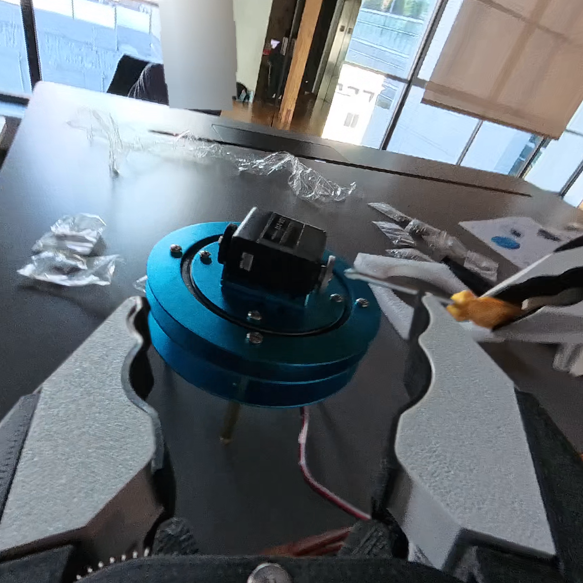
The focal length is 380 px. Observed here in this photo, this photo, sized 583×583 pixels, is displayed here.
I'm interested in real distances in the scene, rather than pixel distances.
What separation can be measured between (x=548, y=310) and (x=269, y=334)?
16.1cm

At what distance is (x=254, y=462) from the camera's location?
7.45 inches

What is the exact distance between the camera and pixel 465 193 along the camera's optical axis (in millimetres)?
811

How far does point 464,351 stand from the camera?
0.099 metres

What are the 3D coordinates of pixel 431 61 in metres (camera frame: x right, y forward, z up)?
(1.388, 4.066, 2.267)

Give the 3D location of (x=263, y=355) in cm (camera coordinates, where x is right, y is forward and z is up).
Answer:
(-1.2, 14.8, -2.6)

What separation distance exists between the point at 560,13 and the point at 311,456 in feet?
17.961

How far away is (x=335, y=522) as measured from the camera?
0.176m

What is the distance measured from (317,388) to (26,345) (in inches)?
6.64

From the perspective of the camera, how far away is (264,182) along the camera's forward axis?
1.765ft

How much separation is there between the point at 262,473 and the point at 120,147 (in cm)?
39.9

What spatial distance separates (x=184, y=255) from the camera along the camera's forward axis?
0.186m

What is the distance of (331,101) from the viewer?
13.332 ft

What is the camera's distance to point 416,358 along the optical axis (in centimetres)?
10.3

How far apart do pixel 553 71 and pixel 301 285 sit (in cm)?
568.1

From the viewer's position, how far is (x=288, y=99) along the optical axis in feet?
13.647

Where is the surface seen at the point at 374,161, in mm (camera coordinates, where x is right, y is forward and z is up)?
(170, 821, 263)

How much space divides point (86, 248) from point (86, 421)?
0.247 metres
